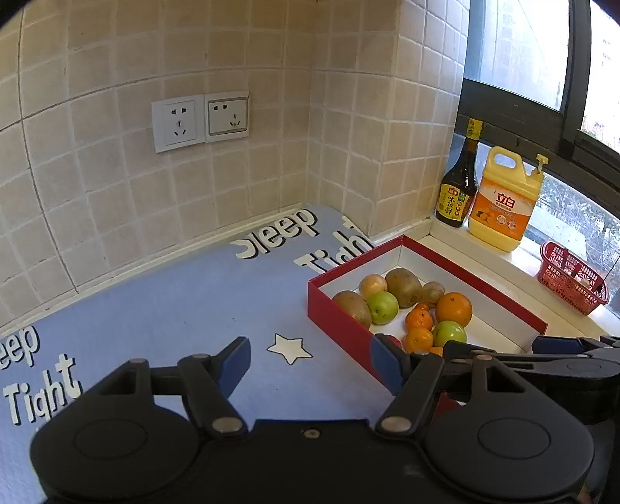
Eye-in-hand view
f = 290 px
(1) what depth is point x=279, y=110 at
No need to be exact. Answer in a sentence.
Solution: The scene depth at point x=279, y=110 is 48 cm.
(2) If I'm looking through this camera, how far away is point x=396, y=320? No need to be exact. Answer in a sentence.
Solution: From the lens, point x=396, y=320 is about 41 cm away.
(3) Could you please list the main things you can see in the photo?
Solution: Fruit in a box, two bottles, red basket, wall sockets, blue mat, window, black gripper
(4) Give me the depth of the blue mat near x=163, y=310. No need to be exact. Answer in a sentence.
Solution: The blue mat near x=163, y=310 is at a depth of 40 cm.
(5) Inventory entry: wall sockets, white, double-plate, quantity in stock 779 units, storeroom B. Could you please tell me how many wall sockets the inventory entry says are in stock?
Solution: The entry lists 779 units in stock.
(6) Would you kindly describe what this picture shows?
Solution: A black robotic gripper is in front of a blue-covered surface with a red-and-white box of fruit, beside a tiled wall and a windowsill holding two bottles and a red basket.
